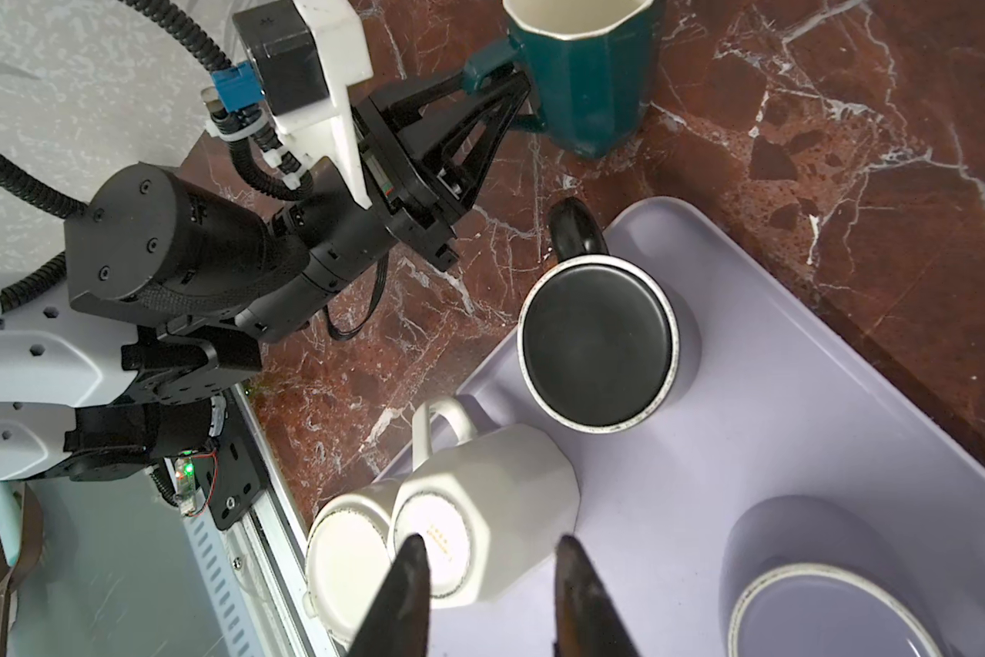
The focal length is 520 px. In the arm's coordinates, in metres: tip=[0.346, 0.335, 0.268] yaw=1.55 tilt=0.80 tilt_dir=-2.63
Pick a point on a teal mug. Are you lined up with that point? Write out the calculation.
Teal mug: pixel (588, 58)
Spot straight below the gripper: (681, 433)
Offset right in the picture ≈ -0.018 m
Offset up in the picture ≈ 0.176 m
Picture right, in the arm's axes = (cos(yaw), sin(yaw)) = (cos(1.55), sin(1.55)) = (0.021, 1.000)
Picture up, in the arm's axes = (-sin(yaw), cos(yaw)) = (-1.000, 0.021)
Move = offset right × picture right + offset up × picture up = -0.018 × (0.021, 1.000) + 0.176 × (-1.000, 0.021) = (-0.176, -0.014) m
Target = tip + move = (0.346, 0.335) + (-0.176, -0.014) = (0.170, 0.321) m
Distance to move = √((-0.176)² + (-0.014)²) = 0.177 m
Lined up (within 0.02 m)? 0.177 ≥ 0.02, so no
